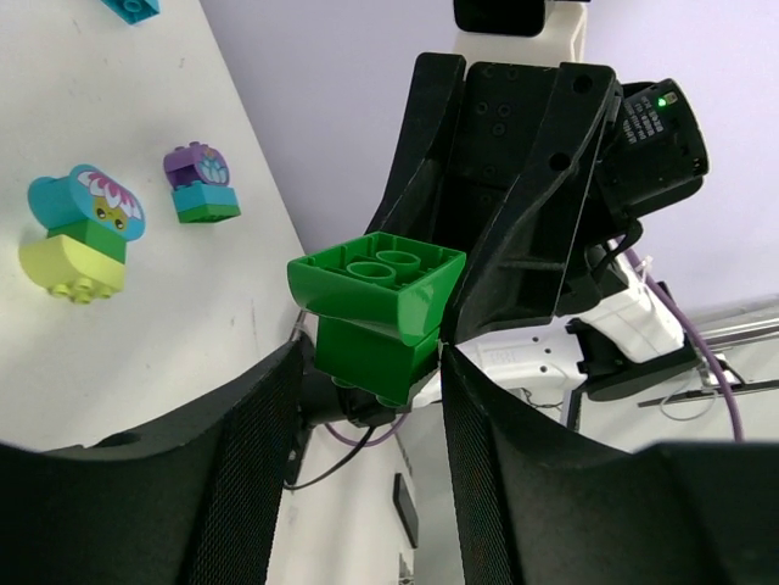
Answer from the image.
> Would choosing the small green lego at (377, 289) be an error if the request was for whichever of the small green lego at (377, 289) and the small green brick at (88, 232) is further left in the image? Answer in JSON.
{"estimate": "yes"}
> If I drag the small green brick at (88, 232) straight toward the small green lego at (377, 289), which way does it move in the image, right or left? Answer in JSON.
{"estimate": "right"}
